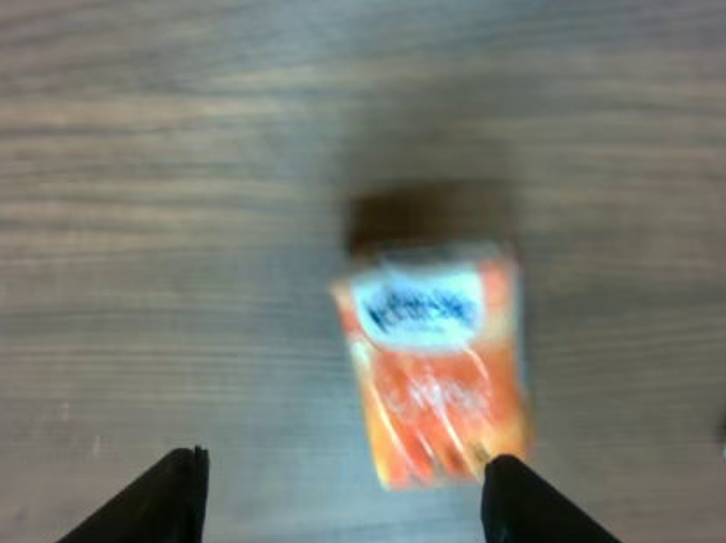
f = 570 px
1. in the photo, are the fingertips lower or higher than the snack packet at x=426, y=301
lower
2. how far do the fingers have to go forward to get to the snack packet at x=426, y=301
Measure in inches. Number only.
2.6
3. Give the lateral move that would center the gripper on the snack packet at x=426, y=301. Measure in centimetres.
right by 2.2
